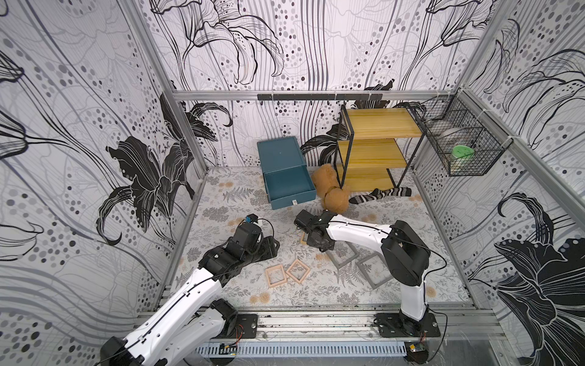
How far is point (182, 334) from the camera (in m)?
0.535
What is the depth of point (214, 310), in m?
0.649
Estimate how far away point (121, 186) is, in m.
0.693
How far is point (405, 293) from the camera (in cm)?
58.8
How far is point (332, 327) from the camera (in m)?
0.759
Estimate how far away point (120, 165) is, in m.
0.687
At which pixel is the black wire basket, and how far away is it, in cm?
(469, 141), 90.6 cm
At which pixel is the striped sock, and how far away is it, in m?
(377, 193), 1.101 m
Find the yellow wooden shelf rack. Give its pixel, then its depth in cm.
(403, 125), 94.3 cm
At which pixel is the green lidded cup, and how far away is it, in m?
(462, 156), 0.732 m
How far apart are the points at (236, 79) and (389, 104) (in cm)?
67.4
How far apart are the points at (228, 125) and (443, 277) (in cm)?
111.9
